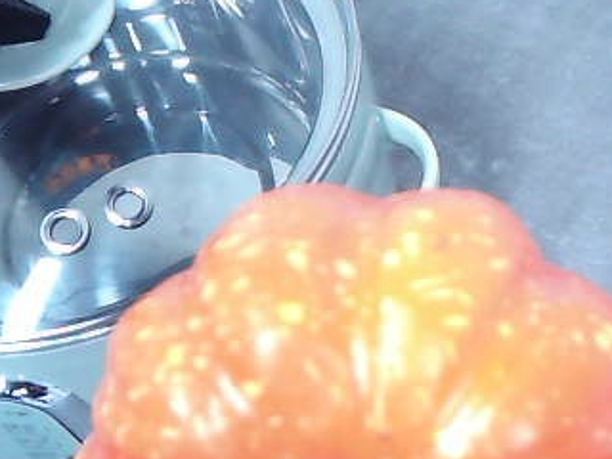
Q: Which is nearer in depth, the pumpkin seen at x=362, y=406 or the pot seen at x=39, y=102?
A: pumpkin
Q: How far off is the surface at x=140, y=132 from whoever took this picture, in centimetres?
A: 47.9
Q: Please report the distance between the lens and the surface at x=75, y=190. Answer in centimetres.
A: 47.3
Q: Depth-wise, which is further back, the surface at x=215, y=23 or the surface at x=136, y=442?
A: surface at x=215, y=23
